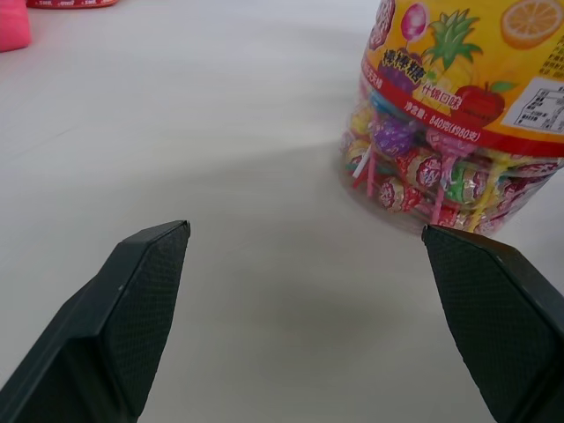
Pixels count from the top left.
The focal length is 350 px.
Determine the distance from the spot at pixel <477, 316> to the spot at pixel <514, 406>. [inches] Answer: About 0.7 in.
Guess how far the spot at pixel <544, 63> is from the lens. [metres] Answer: About 0.119 m.
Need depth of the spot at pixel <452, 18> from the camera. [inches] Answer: About 5.0 in.
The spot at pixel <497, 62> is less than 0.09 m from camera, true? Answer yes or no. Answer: No.
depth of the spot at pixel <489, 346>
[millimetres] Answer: About 70 mm.
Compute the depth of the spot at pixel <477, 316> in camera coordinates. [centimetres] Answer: About 7.4 cm.
